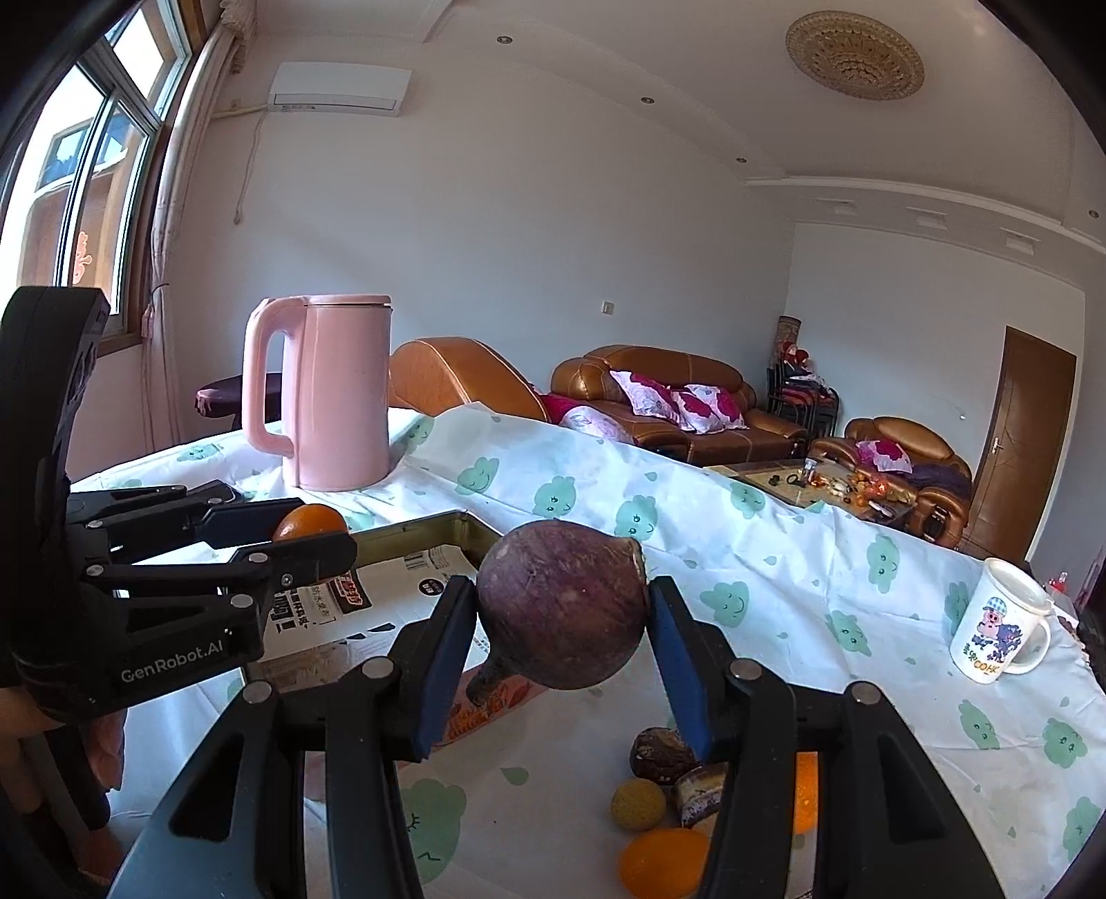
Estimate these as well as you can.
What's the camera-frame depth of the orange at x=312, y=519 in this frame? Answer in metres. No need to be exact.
Approximately 0.16 m.
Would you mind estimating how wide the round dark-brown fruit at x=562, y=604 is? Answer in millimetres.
About 43 mm across.
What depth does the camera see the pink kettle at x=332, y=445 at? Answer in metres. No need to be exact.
0.41 m from the camera.
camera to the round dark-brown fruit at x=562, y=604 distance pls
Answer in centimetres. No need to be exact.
It's roughly 10 cm from the lens.
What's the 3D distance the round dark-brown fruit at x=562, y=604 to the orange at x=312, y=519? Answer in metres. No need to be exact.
It's about 0.12 m.
